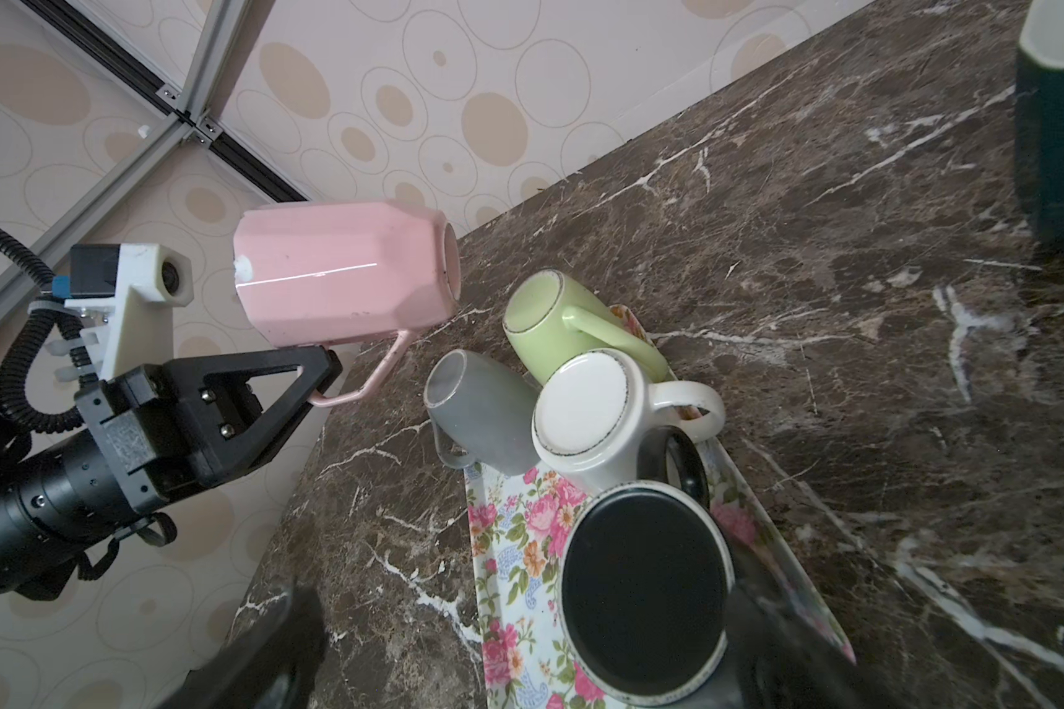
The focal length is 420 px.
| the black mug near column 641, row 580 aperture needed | 0.075 metres |
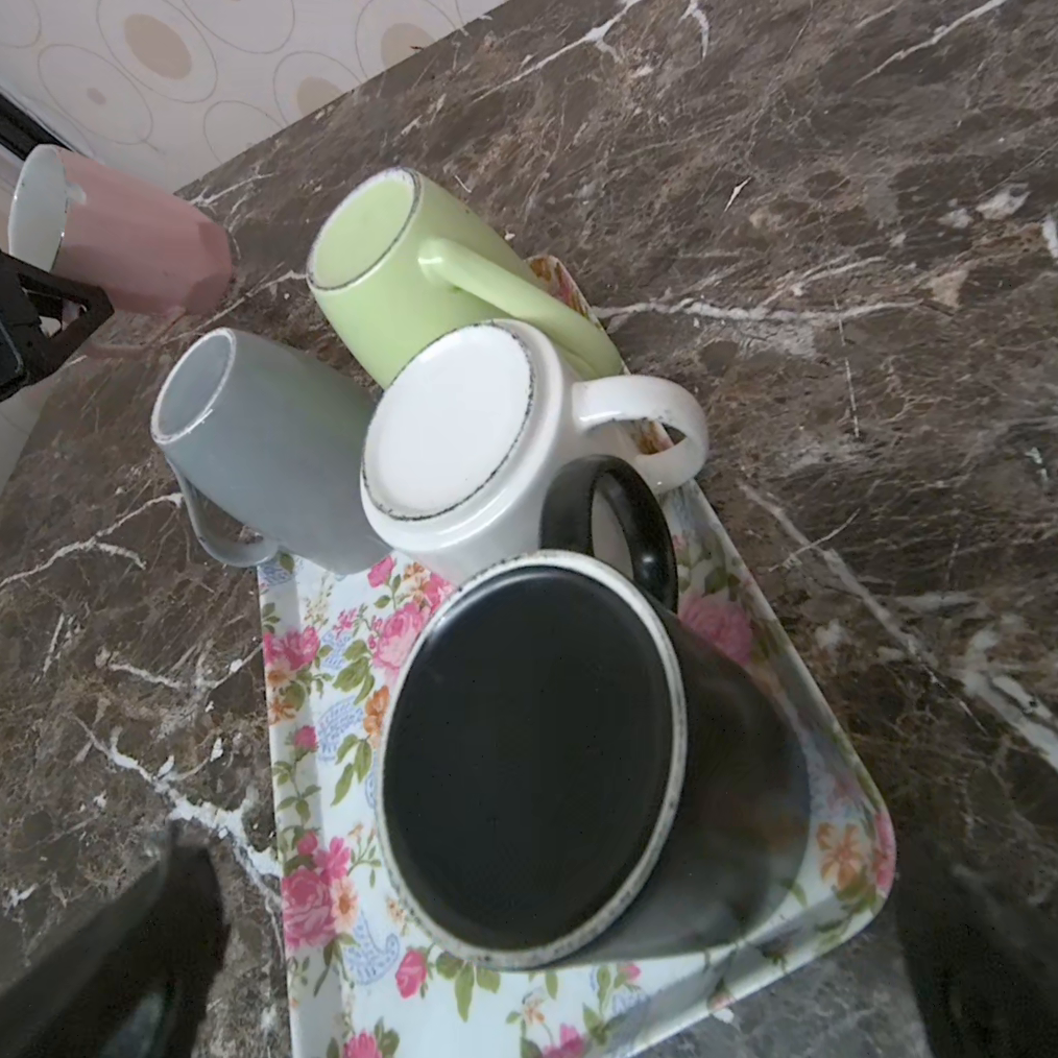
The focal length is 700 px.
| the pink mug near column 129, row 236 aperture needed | 0.070 metres |
